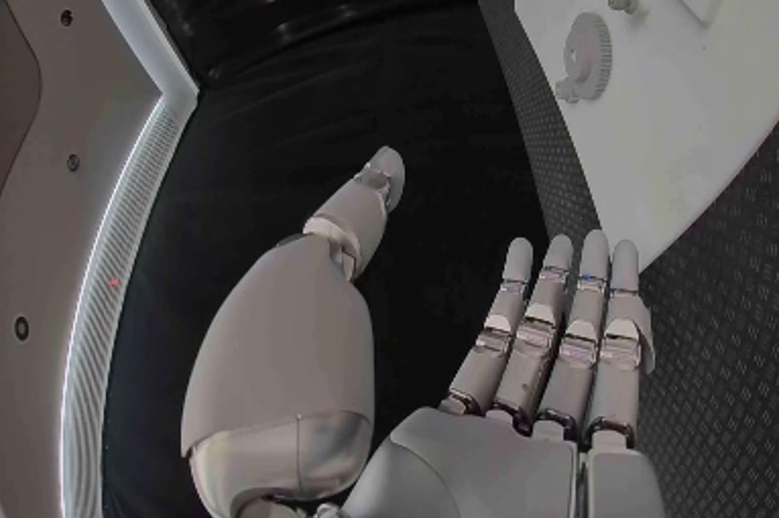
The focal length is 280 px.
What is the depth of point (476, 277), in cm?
76.0
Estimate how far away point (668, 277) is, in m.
0.151
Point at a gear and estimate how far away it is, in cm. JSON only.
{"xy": [586, 55], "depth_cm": 18.5}
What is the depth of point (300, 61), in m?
1.148
